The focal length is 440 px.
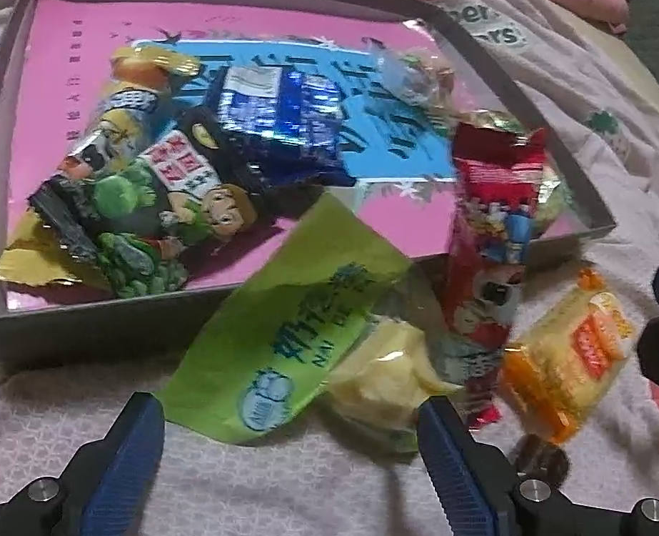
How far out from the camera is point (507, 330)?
5.12 inches

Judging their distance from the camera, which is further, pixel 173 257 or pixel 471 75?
pixel 471 75

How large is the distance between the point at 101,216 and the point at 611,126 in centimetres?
43.9

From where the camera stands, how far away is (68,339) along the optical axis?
10.0 cm

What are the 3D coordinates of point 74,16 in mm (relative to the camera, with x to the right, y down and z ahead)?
(-141, -146, 190)

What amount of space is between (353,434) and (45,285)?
0.357 feet

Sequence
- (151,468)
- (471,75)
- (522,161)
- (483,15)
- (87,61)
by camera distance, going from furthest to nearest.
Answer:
1. (483,15)
2. (471,75)
3. (87,61)
4. (522,161)
5. (151,468)

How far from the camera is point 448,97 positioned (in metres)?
0.241

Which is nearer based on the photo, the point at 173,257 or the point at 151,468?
the point at 151,468

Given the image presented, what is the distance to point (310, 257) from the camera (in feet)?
0.369

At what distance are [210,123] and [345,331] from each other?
0.089 meters

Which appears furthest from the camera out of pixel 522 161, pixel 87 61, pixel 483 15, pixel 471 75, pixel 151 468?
pixel 483 15

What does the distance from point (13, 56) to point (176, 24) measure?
0.104 m

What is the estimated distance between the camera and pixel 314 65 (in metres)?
0.239

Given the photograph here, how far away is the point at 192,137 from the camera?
13.9 centimetres

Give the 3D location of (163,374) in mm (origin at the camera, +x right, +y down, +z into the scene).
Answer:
(-50, 32, 123)

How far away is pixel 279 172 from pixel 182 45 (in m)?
0.118

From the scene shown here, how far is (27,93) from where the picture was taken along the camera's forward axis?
15.3cm

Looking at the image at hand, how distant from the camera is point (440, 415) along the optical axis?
104 mm

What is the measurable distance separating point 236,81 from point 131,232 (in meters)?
0.086

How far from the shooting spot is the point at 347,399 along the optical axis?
0.396 feet

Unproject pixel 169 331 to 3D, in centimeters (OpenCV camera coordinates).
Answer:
(-4.5, 1.8, 11.7)

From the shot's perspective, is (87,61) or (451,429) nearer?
(451,429)
